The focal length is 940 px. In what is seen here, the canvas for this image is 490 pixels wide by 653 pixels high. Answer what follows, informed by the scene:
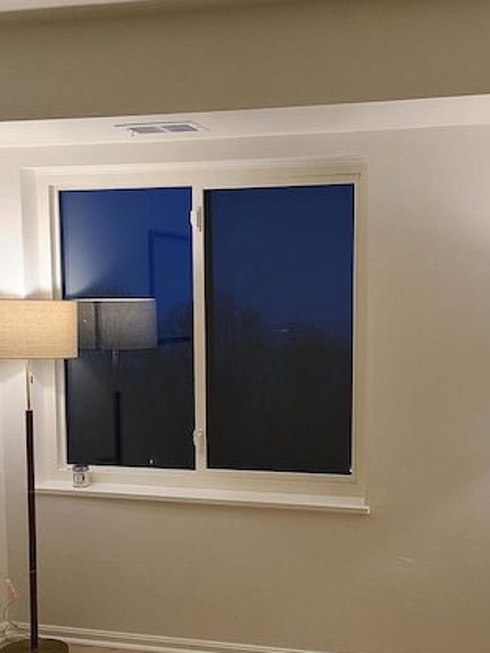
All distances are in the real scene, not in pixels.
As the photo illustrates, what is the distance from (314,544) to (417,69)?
1.88 m

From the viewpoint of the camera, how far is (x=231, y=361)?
4.08m

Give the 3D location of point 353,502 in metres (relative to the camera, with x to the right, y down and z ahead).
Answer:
(0.45, 0.73, 3.82)

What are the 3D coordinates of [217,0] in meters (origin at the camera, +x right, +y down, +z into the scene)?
(-0.09, -1.09, 3.28)

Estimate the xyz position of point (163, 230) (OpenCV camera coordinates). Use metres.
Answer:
(-0.36, -0.41, 4.19)

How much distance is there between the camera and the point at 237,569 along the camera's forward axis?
391cm

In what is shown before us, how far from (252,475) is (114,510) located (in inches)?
24.7

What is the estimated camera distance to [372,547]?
12.3ft

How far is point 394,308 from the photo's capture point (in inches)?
147

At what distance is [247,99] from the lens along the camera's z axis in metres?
3.36

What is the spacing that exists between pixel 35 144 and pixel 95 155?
0.26 metres

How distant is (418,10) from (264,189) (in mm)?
1106

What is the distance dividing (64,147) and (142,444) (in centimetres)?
133

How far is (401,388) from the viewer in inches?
147

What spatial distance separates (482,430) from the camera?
11.9 ft

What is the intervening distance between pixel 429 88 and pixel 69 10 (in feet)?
4.24

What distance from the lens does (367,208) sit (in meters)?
3.79

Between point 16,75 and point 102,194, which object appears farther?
point 102,194

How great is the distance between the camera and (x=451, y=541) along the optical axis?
3.65 m
